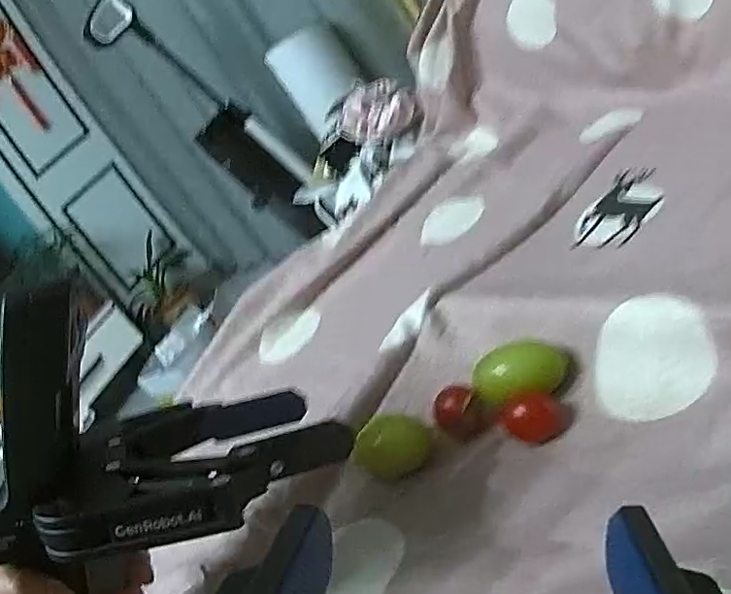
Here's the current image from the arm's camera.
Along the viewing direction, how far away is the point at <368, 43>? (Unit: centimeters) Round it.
134 cm.

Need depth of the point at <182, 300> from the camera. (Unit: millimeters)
2433 mm.

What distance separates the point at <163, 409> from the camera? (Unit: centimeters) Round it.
30 cm.

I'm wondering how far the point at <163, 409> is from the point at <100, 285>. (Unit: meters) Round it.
2.33 m.

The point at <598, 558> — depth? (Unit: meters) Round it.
0.21 m.

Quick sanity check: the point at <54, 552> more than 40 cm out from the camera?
No.

